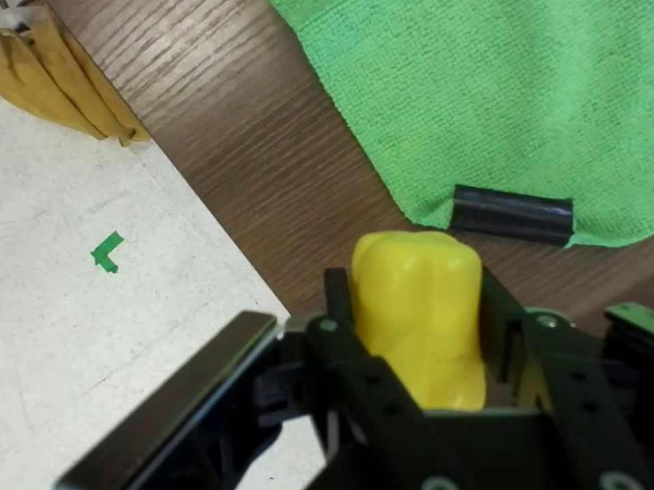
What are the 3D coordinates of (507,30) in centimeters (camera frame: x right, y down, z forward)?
(7.1, -8.5, 19.7)

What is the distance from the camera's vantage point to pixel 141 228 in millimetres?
897

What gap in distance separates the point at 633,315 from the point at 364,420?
8.3 centimetres

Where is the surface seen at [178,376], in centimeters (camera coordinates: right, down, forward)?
(-3.0, 2.7, 10.2)

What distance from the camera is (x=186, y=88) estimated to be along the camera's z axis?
209mm

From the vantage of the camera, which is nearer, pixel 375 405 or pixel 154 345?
pixel 375 405

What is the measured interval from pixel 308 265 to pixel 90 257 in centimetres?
80.5

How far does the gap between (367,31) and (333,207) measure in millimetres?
73

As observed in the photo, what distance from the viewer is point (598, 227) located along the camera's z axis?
0.215 m

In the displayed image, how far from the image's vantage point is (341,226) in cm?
22.1

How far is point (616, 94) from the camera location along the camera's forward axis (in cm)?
20.2

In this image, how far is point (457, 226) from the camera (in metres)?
0.212

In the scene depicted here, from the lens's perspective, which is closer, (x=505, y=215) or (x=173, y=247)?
(x=505, y=215)

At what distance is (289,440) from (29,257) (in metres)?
0.617

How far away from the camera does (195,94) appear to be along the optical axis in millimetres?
210

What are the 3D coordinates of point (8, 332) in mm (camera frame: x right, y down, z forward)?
(-604, 166, 952)

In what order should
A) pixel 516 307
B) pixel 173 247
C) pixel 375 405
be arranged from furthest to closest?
pixel 173 247
pixel 516 307
pixel 375 405

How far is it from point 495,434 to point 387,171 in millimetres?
138

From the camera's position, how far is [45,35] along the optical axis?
70.7 centimetres

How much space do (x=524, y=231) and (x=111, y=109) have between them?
729mm

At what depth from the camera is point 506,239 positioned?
22.1 cm

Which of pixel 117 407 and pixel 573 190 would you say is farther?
pixel 117 407

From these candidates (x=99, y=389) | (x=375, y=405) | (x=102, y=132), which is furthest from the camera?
(x=99, y=389)
